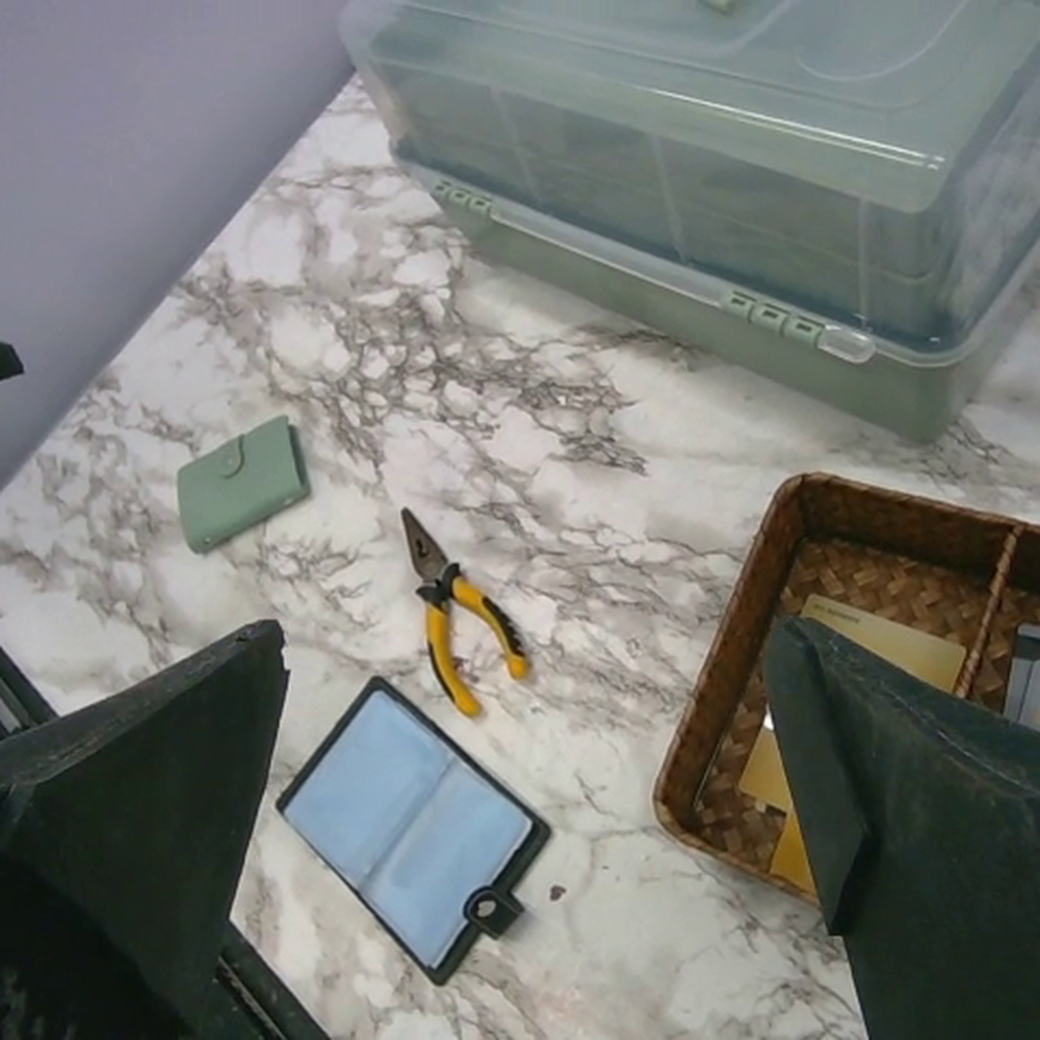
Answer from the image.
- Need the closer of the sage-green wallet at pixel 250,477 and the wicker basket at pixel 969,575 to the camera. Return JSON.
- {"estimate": "wicker basket"}
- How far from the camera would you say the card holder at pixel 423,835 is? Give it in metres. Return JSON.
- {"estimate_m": 0.496}
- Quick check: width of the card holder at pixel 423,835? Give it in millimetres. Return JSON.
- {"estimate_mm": 103}
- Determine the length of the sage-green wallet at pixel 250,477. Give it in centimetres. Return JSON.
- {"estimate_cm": 11.0}
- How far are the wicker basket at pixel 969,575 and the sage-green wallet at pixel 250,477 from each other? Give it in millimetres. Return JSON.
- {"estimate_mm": 504}
